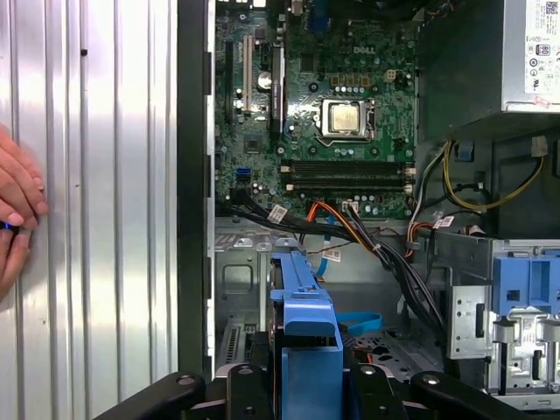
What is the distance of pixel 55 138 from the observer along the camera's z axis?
41.6 cm

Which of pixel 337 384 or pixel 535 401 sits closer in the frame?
pixel 337 384

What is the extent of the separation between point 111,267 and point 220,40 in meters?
0.302

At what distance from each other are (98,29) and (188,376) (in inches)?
17.88

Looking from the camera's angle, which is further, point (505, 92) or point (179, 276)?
point (505, 92)

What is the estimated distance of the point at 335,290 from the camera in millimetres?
444

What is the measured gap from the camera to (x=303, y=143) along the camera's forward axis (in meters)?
0.415

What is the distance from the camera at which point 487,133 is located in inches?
14.59

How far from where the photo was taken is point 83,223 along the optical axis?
42.0 centimetres

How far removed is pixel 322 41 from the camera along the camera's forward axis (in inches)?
16.29

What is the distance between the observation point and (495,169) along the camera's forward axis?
43.7cm

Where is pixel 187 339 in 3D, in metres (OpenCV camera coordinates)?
(-0.067, 0.093, 0.256)

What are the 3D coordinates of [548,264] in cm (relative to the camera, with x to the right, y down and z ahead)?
(21.8, 4.0, 27.7)

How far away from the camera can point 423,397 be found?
10.6cm

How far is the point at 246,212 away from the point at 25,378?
34.8 cm

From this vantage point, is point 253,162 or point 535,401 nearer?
point 535,401

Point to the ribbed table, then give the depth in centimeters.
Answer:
(105, 175), 42.1 centimeters

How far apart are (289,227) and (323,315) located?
9.29 inches
